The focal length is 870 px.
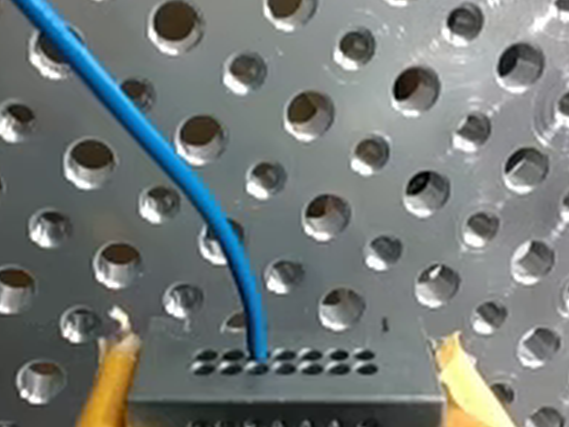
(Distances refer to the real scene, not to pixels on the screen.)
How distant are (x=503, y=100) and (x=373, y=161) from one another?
27mm

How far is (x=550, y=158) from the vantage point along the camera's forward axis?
0.561 ft

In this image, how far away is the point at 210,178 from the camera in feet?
0.524

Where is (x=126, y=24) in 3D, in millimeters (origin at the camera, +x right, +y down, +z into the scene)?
(-27, -32, 148)

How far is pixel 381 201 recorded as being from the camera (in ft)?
0.550

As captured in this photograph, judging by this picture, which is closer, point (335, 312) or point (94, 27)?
point (94, 27)

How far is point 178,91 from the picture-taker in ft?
0.503

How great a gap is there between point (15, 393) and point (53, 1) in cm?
7.4

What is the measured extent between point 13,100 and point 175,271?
43 mm

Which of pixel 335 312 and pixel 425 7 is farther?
pixel 335 312

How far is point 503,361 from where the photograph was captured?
185 mm

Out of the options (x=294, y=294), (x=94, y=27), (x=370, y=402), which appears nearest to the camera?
(x=370, y=402)

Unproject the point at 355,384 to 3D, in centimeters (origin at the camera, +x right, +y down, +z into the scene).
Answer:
(0.9, 2.3, 11.5)

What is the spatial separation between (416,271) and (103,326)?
0.062m

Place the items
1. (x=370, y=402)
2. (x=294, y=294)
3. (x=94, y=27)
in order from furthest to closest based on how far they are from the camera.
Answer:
(x=294, y=294)
(x=94, y=27)
(x=370, y=402)

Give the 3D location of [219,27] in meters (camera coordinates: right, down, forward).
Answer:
(-0.011, -0.032, 0.151)

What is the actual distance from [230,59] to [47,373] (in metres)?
0.072

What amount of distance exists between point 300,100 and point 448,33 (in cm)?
3.0

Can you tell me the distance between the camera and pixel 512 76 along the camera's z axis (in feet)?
0.551

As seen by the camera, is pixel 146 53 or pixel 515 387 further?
pixel 515 387

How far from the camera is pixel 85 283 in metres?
0.162

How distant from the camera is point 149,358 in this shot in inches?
4.82

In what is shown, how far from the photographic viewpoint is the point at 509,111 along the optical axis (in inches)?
6.55
